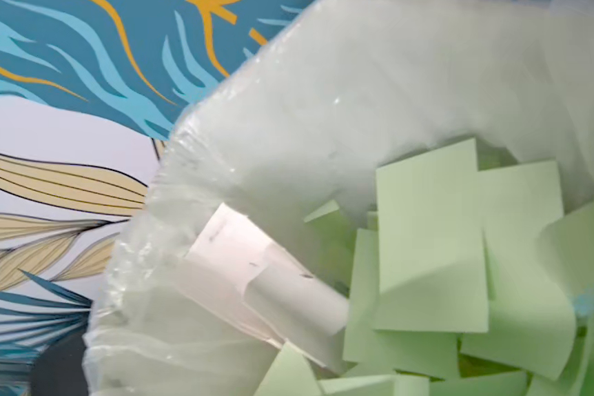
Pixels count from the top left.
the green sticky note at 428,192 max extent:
7 cm
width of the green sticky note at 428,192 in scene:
5 cm
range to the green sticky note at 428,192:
21 cm
